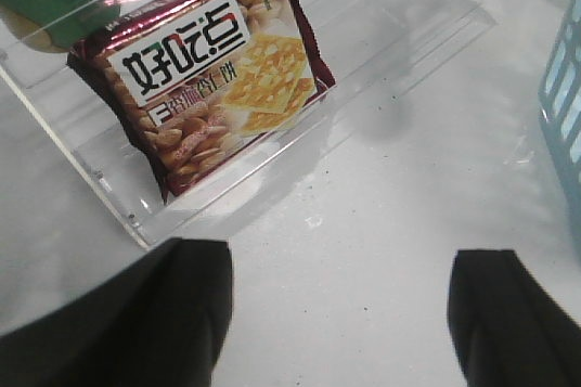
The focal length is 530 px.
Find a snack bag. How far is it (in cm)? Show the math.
Position in the image: (212, 67)
Edges: (121, 122), (302, 13)
Span in pixels = √((302 − 121)² + (122 − 13)²) = 211 px
Physical span ≈ 13.4 cm
Distance = focal length × physical span ÷ span in pixels = 530 × 13.4 ÷ 211 = 33.7 cm
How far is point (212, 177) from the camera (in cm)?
38.2
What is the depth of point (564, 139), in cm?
36.9
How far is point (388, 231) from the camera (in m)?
0.36
